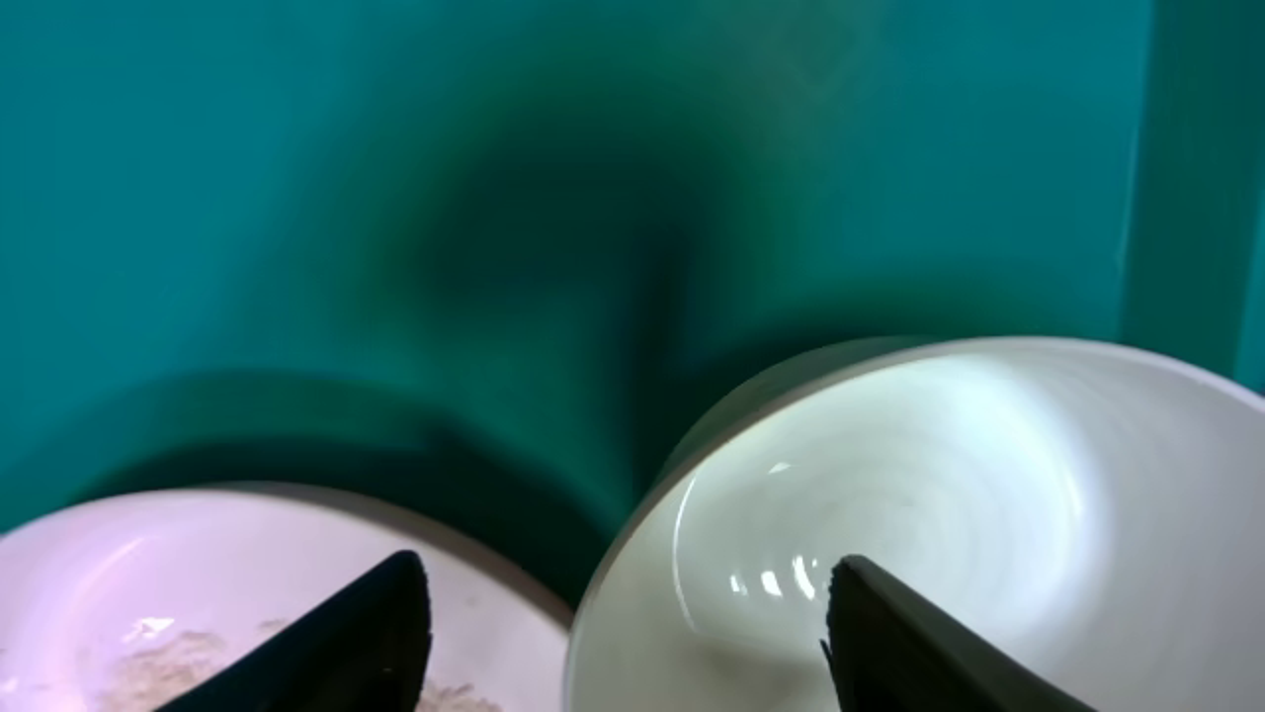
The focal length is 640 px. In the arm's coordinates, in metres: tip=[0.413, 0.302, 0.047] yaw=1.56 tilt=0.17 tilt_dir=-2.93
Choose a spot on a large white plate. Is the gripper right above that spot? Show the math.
Large white plate: at (155, 580)
Spot straight below the gripper: (635, 460)
Error right in the picture ~ -0.109 m
Error up in the picture ~ -0.029 m
Picture right, in the arm's axes = (cos(yaw), sin(yaw)) = (cos(1.56), sin(1.56)) = (0.011, 1.000)
Picture up, in the arm's axes = (-sin(yaw), cos(yaw)) = (-1.000, 0.011)
Move = error right * picture right + error up * picture up = -0.109 * (0.011, 1.000) + (-0.029) * (-1.000, 0.011) = (0.028, -0.109) m
New position = tip + move = (0.413, 0.302) + (0.028, -0.109) = (0.441, 0.193) m
Distance to move = sqrt(0.028**2 + (-0.109)**2) = 0.113 m
Lined up (within 0.02 m)? 0.113 >= 0.02, so no
